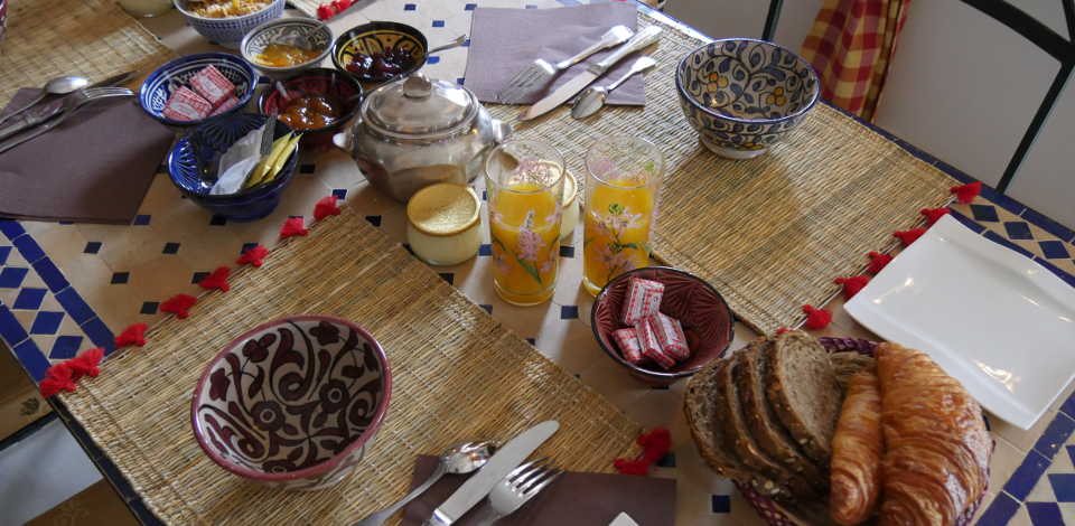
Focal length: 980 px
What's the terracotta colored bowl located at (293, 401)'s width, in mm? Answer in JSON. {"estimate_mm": 151}
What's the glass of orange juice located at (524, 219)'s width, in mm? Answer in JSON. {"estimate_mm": 55}
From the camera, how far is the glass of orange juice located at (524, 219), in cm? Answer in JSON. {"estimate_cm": 74.9}
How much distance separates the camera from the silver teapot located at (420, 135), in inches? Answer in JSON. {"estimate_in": 33.1}
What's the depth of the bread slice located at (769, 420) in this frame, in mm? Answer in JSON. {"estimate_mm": 638}
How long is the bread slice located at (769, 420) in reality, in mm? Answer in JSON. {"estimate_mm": 103}
